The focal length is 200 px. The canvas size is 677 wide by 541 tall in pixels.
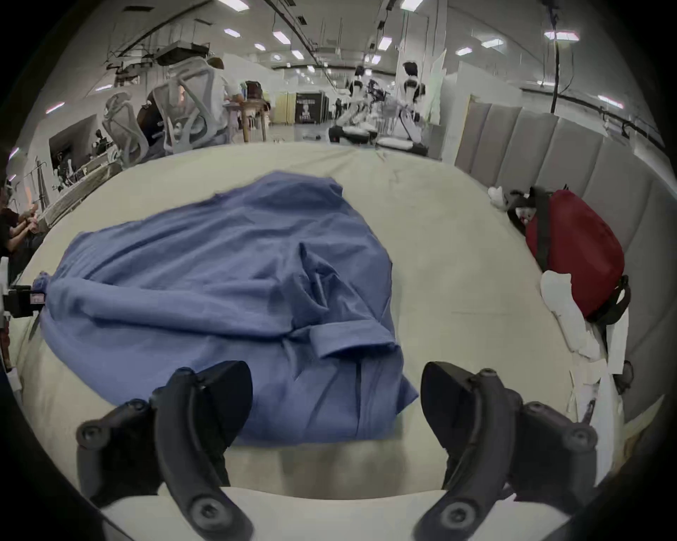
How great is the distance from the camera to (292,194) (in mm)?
263

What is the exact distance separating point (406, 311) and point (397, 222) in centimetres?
15.6

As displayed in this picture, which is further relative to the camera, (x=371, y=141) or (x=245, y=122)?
(x=371, y=141)

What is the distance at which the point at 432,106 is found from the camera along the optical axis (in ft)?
7.221

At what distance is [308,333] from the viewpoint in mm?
127

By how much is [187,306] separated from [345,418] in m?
0.142

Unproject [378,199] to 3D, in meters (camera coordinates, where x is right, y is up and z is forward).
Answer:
(0.069, 0.123, 0.331)

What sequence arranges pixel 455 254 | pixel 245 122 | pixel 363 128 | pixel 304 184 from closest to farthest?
1. pixel 455 254
2. pixel 304 184
3. pixel 245 122
4. pixel 363 128

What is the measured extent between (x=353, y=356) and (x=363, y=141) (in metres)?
3.633

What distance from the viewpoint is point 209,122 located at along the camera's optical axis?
0.923 metres

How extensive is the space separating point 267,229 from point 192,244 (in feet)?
0.310

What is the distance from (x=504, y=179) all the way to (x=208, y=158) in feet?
3.270

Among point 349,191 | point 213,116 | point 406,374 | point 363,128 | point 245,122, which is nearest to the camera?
point 406,374

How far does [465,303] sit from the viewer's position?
0.180 m

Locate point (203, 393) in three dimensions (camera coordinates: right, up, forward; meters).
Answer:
(-0.050, -0.046, 0.054)

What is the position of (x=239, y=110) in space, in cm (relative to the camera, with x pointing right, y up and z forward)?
(-82.4, 134.2, 119.0)

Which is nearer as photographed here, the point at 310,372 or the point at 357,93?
the point at 310,372

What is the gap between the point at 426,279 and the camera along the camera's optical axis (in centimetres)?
20.0

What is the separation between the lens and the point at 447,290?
7.52 inches

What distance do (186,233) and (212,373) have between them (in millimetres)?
214

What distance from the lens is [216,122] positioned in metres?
0.968

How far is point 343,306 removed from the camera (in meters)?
0.141

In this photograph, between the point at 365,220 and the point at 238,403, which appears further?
the point at 365,220
